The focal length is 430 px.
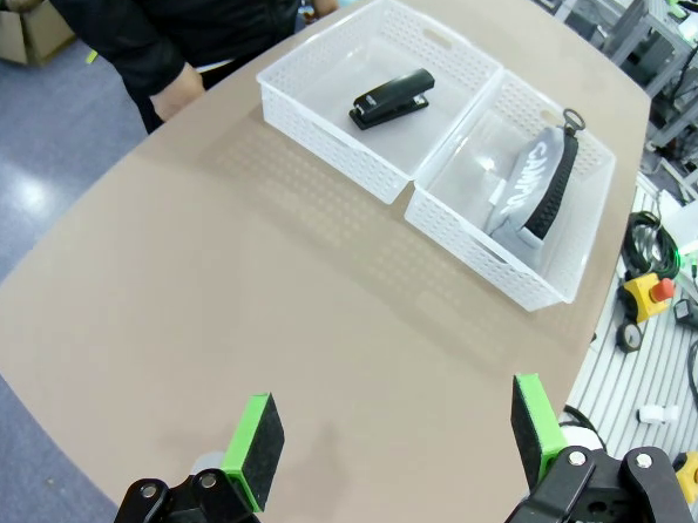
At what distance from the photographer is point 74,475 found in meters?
0.998

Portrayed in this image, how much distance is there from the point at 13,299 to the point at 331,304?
0.357 m

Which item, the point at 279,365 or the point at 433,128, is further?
the point at 433,128

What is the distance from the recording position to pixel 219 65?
62.0cm

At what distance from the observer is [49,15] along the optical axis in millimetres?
1378

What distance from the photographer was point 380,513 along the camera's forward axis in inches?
14.26

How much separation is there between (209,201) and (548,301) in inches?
15.46

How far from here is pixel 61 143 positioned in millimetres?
1445

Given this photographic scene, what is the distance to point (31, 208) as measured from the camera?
4.316ft

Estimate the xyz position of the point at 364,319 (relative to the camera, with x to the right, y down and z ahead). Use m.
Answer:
(0.016, 0.060, 0.439)

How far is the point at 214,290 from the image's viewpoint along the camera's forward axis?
418 millimetres

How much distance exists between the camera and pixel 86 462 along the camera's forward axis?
32.1cm

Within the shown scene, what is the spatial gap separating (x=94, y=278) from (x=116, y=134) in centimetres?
140.9

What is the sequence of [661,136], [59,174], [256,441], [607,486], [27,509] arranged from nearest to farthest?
[607,486] < [256,441] < [27,509] < [59,174] < [661,136]

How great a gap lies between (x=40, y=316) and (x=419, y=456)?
421 mm

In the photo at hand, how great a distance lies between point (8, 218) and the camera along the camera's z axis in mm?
1278

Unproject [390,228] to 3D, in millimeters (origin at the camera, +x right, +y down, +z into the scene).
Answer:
(47, -39, 489)

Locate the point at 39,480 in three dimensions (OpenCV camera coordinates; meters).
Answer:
(-0.982, 0.677, 0.956)

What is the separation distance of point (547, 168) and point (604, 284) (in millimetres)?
192

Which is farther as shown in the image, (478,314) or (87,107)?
(87,107)

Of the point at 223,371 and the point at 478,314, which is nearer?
the point at 223,371

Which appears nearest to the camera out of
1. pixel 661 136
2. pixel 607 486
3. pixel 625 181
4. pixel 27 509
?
pixel 607 486

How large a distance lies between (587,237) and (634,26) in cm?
231.1
